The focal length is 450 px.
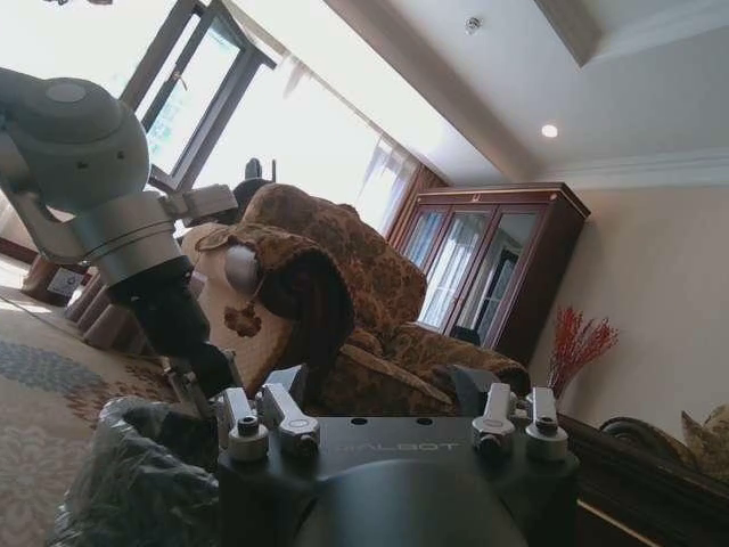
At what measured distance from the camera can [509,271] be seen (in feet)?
10.387

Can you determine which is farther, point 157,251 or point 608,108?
point 608,108

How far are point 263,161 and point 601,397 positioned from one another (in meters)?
2.926

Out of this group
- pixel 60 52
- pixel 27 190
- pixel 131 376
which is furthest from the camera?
pixel 60 52

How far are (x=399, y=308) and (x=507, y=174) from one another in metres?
2.275

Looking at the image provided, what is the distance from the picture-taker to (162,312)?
334 millimetres

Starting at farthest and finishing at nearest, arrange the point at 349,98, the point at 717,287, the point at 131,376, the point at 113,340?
1. the point at 349,98
2. the point at 717,287
3. the point at 113,340
4. the point at 131,376

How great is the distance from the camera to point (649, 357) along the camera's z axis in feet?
8.350

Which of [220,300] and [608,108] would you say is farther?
[608,108]

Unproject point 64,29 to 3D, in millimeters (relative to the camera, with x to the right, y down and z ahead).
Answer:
(-1840, -1556, 2765)

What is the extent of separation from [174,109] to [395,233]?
2154mm

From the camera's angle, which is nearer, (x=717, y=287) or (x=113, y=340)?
(x=113, y=340)

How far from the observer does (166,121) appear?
325.8 cm

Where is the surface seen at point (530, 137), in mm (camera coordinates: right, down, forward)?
(1359, -1106, 3503)

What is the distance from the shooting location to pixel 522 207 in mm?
3255

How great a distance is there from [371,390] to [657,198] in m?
2.694

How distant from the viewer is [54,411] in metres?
1.079

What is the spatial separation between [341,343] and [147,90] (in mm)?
2797

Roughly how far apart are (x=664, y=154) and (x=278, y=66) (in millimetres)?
2924

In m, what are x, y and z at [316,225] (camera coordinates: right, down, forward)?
(-0.173, -0.213, 1.830)

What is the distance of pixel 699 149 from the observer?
2.810 m

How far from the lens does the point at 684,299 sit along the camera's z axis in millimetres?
2545

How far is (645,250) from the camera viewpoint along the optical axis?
9.316 ft
